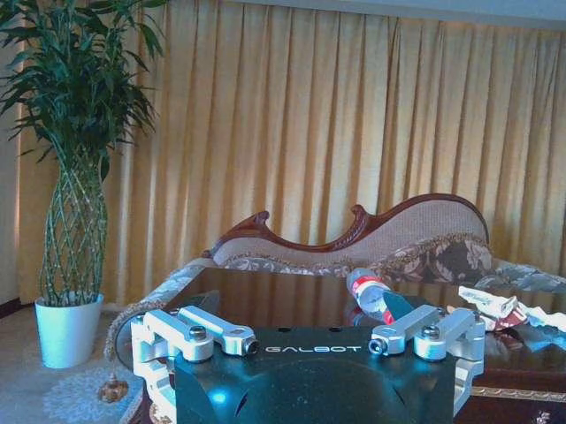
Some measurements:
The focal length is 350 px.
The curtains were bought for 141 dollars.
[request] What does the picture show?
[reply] A robot gripper labelled GALBOT faces a dark glossy table with a plastic bottle and crumpled packaging on it, with an ornate sofa, yellowish curtains and a tall potted plant behind.
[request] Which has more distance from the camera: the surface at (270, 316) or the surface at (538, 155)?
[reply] the surface at (538, 155)
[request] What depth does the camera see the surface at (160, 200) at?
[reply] about 2.56 metres
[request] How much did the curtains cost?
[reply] 141 dollars
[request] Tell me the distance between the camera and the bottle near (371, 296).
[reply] about 0.64 metres
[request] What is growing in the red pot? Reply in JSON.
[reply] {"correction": "the pot is white, not red", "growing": "a tall green leafy plant with woven stems"}
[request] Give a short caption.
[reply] Robot gripper in a curtained lounge
